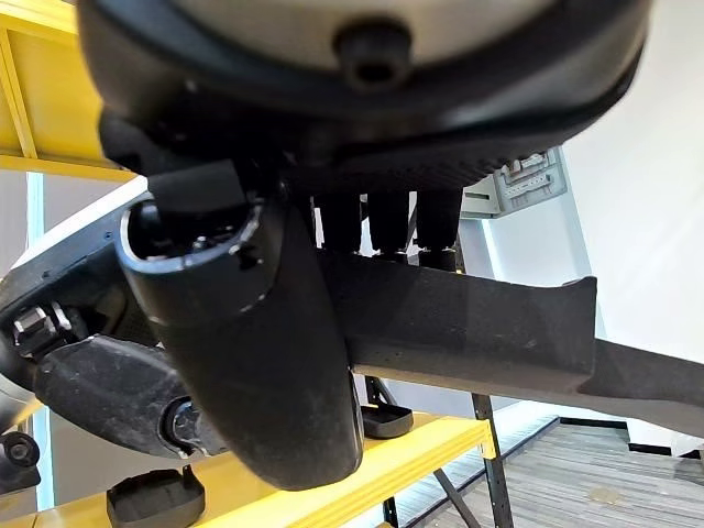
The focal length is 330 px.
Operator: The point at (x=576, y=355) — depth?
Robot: 10.2 centimeters
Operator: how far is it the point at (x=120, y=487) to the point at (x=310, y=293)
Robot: 84.6 centimeters
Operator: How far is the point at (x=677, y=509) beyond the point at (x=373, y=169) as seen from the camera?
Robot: 115.4 centimeters
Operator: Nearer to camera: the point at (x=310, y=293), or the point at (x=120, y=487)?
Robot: the point at (x=310, y=293)
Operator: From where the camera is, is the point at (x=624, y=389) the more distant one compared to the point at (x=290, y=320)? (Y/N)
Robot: Y
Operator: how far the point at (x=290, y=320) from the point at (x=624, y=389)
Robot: 11.4 centimeters
